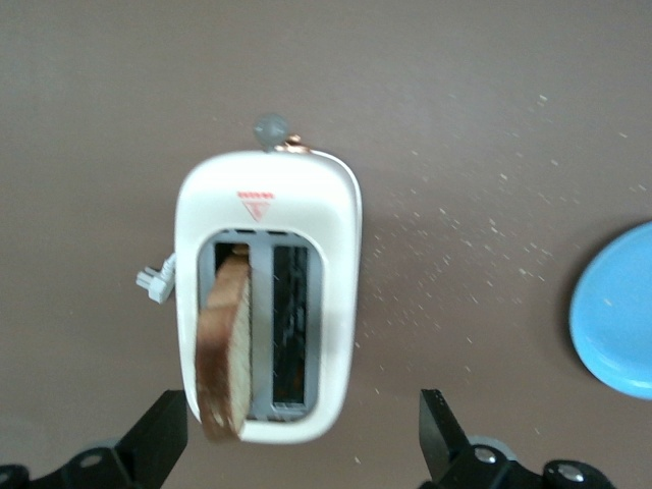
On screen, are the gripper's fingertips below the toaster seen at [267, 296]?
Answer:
Yes.
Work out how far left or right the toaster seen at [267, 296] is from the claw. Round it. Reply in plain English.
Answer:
Compared with the fingertips, the toaster seen at [267, 296] sits off to the side by 3 cm left.
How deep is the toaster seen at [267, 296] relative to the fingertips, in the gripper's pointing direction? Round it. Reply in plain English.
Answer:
Only counting the approach direction, the toaster seen at [267, 296] is forward of the fingertip plane by 12 cm.
